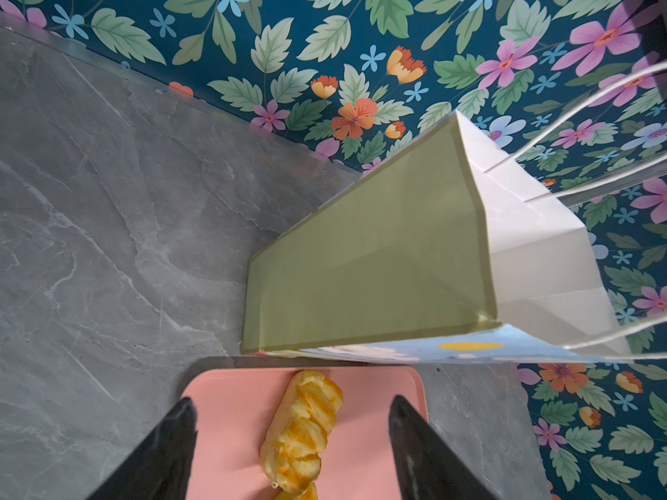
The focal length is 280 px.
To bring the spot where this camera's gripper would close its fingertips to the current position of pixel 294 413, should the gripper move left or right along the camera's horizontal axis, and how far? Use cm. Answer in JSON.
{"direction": "left", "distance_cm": 2.8}

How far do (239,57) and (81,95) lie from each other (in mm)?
188

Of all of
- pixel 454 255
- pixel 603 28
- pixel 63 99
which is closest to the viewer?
pixel 454 255

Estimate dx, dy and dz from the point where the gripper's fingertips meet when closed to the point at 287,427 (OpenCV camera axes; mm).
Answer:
(-35, 119, 188)

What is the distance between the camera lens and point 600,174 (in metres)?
0.712

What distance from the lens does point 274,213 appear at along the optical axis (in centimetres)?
39.6

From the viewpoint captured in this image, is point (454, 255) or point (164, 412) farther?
point (164, 412)

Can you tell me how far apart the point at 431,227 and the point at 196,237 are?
26.4 centimetres

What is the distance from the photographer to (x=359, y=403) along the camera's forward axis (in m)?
0.395

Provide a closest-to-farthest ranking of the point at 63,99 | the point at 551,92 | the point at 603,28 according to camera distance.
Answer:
the point at 63,99
the point at 603,28
the point at 551,92

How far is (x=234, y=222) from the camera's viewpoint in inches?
13.80

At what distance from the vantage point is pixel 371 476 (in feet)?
1.225

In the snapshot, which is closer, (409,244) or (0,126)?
(409,244)

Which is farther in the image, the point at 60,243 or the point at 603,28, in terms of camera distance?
the point at 603,28

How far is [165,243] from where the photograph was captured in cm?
28.6

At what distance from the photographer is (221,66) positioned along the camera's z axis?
1.165ft

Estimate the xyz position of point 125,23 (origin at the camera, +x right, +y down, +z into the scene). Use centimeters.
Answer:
(-23.9, -24.4, 29.1)

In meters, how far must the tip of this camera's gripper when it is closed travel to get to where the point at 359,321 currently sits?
0.092

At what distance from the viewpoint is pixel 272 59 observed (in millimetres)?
361

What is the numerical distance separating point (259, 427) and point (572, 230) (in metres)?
0.354

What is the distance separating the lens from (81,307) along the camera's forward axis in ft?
0.734

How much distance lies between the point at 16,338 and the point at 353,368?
0.365 m

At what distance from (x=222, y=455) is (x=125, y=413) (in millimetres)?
101

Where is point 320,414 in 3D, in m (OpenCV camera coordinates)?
(-0.016, 0.167, 0.301)

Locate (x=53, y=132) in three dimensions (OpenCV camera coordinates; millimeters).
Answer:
(-283, -112, 245)

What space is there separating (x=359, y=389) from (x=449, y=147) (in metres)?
0.341

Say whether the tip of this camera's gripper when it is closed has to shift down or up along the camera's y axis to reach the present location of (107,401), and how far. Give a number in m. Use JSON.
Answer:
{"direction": "down", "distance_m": 0.073}
